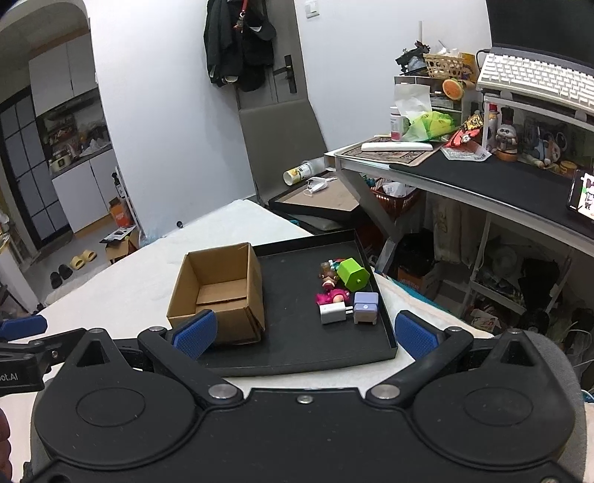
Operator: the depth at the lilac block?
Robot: Roughly 0.468m
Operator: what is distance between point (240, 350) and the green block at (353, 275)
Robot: Roughly 0.260m
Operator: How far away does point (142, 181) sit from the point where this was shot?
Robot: Roughly 1.547m
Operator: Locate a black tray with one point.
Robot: (297, 346)
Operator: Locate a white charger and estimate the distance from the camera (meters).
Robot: (331, 313), 0.486m
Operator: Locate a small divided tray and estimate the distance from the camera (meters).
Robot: Not in view
